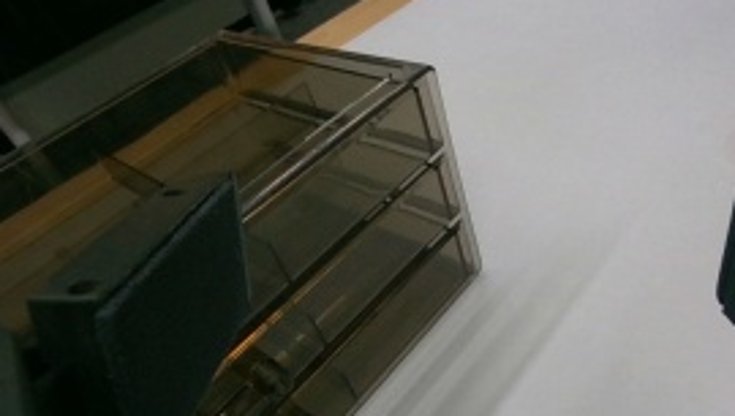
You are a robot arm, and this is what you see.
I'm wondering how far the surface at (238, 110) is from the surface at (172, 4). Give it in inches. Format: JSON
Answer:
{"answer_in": 60.3}
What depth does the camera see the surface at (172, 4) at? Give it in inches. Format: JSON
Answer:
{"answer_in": 65.9}
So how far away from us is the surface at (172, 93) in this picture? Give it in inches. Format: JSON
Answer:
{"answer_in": 11.1}
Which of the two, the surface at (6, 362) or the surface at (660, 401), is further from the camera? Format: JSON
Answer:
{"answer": "surface at (660, 401)"}
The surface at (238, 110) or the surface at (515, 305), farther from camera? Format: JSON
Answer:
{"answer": "surface at (238, 110)"}
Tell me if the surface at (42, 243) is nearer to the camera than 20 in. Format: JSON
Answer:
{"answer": true}
